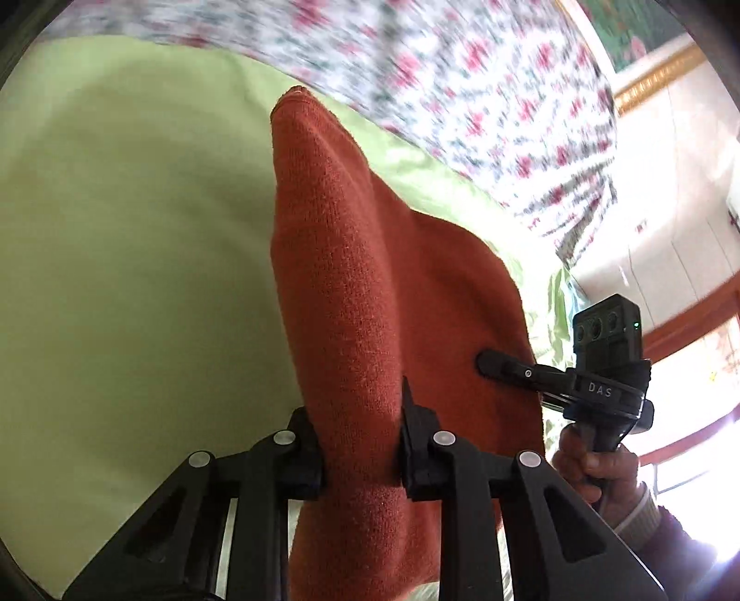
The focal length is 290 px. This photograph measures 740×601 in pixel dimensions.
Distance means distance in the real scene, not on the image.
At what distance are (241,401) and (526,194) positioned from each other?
552 millimetres

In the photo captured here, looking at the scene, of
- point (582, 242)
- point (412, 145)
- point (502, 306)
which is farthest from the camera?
point (582, 242)

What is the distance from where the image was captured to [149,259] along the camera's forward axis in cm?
13.6

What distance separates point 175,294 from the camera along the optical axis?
143mm

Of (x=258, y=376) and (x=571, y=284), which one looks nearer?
(x=258, y=376)

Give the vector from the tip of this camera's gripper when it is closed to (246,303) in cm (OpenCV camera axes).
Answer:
(-7.6, -3.9, 4.2)

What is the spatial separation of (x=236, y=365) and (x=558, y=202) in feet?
2.069

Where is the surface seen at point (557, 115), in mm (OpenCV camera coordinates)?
(300, -302, 289)

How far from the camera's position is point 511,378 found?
0.625 feet

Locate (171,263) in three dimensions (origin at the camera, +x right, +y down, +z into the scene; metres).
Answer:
(-0.119, -0.028, 0.145)

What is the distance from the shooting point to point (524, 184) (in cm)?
42.6

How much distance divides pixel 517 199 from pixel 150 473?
60.9cm

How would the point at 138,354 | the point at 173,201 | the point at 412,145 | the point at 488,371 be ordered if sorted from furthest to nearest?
the point at 412,145 → the point at 488,371 → the point at 173,201 → the point at 138,354

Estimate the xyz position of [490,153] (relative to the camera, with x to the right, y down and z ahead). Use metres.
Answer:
(0.196, -0.243, 0.365)

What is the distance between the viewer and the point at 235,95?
0.629ft

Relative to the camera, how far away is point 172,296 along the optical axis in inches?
5.58

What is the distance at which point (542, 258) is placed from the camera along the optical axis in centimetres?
54.9

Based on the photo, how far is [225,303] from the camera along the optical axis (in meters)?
0.163

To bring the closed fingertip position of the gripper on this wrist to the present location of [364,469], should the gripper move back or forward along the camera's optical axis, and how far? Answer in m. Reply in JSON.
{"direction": "back", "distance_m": 0.053}

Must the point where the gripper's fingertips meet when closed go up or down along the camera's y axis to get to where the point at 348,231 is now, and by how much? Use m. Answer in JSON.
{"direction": "up", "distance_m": 0.059}

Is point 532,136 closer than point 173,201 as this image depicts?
No

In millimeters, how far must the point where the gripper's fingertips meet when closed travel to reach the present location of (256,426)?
73

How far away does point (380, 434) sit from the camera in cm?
8.2

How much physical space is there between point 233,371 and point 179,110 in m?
0.221

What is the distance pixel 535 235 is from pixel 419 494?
24.66 inches

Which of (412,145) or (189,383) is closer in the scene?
(189,383)

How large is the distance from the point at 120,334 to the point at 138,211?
0.081 m
